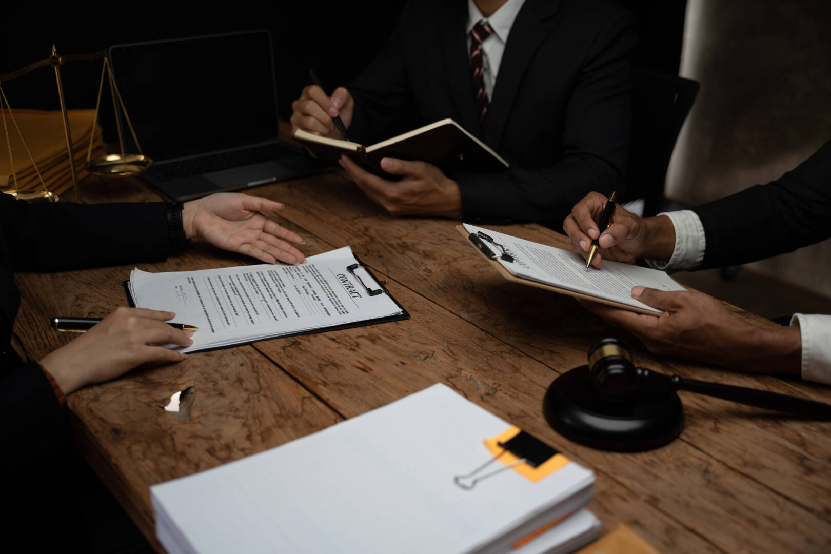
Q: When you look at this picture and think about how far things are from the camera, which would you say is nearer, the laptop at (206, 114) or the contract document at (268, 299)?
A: the contract document
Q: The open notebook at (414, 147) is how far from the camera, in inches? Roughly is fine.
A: 52 inches
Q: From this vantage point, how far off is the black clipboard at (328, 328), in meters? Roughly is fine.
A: 1.09 meters
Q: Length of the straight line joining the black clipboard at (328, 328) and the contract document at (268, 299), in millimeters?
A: 92 millimeters
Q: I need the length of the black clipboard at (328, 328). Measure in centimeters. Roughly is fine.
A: 30 centimeters
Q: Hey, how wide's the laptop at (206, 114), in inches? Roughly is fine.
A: 12 inches
